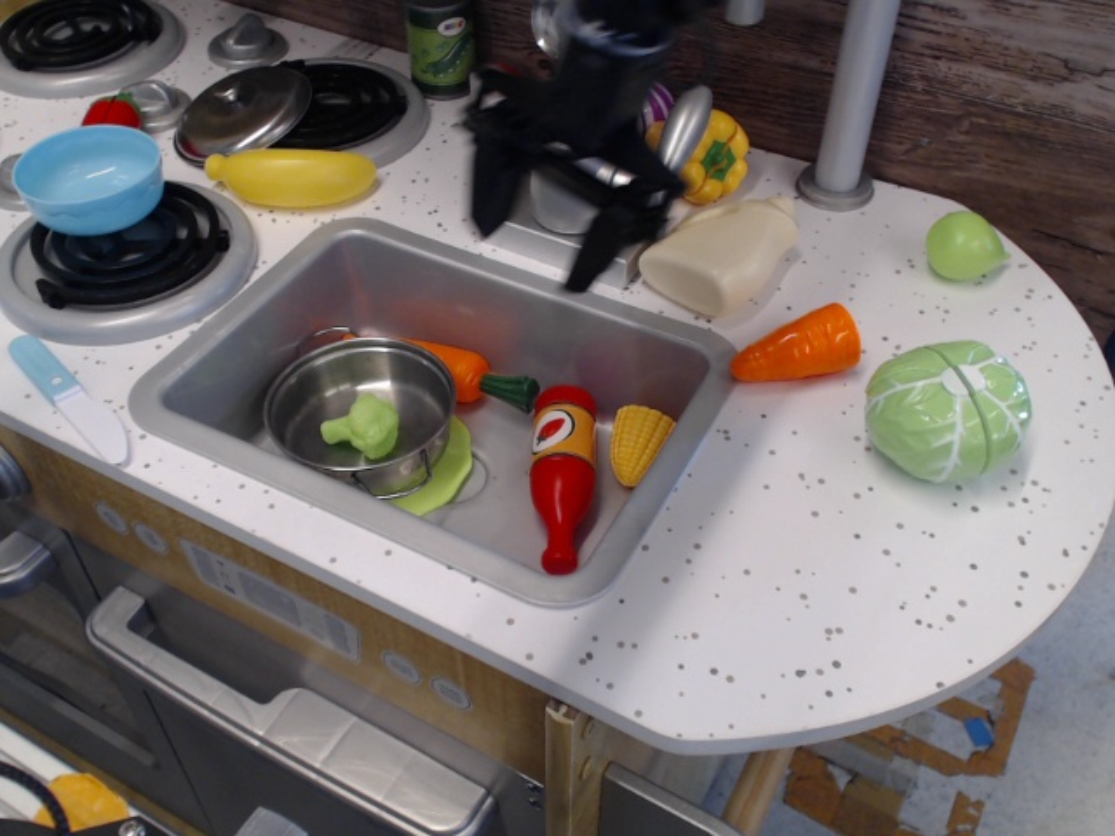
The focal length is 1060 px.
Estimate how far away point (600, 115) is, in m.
0.409
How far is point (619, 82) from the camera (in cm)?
39.8
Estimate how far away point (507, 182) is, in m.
0.460
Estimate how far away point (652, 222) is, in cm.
43.2
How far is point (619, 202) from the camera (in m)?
0.428
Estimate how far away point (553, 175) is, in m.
0.443
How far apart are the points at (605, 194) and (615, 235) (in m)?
0.018
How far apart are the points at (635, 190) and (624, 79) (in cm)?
4.8
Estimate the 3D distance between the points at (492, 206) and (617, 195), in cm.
6.1
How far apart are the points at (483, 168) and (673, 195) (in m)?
0.083
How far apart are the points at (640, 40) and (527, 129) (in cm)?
7.7
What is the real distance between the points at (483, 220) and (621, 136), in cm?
7.2
